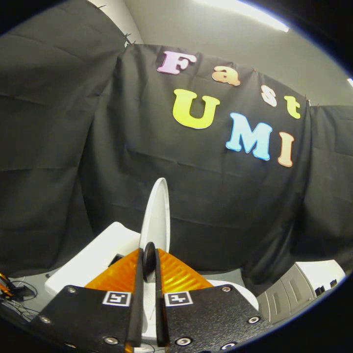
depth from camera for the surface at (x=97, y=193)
That's 95.2 cm.
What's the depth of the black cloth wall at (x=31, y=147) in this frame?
The black cloth wall at (x=31, y=147) sits about 53.7 cm away.
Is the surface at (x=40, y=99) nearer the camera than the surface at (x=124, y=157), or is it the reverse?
The surface at (x=40, y=99).
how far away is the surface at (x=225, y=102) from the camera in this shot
About 106.4 cm from the camera.
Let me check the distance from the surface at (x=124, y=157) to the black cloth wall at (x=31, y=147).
That's roughly 58.3 cm.
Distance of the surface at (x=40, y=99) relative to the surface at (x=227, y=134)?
About 116.8 cm.
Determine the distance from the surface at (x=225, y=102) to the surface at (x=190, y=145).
About 51.0 cm apart.
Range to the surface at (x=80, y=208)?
93.6 cm.
